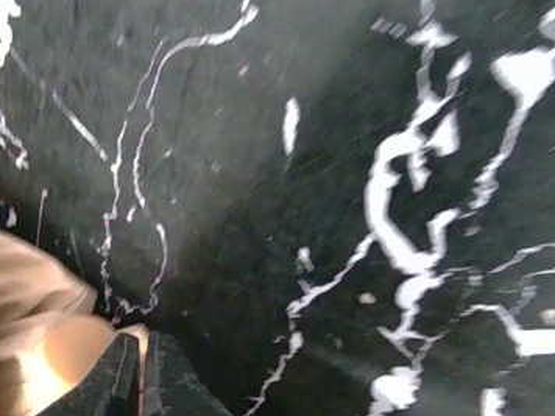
> Give the depth of the surface at (x=194, y=131) relative to the camera. (in cm)
13.5 cm
> Which is the more distant of the surface at (x=413, y=170) and the surface at (x=144, y=248)?
the surface at (x=144, y=248)
> Say whether the surface at (x=552, y=390) sits closer to the lens than the surface at (x=250, y=338) does.
yep
> What's the z-distance of the surface at (x=44, y=10) from the camera (cm)?
13.6 cm
> Checking: how far is the surface at (x=493, y=203) from my camera right now (cm)?
11.9 cm
